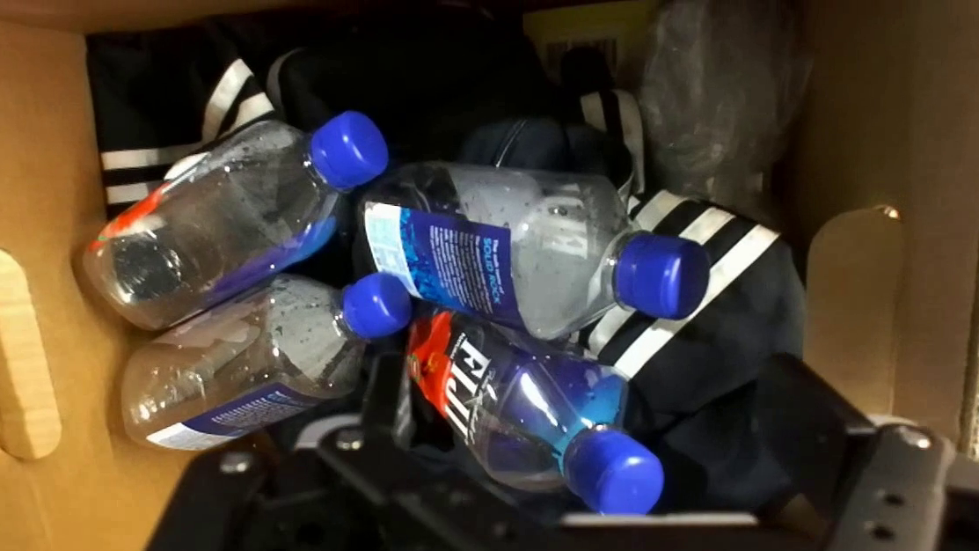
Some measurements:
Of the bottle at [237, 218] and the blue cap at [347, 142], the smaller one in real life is the blue cap.
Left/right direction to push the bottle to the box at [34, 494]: left.
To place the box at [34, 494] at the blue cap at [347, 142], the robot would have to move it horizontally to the right in the image.
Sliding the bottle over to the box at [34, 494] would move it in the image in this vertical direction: down.
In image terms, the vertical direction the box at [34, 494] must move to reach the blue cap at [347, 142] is up.
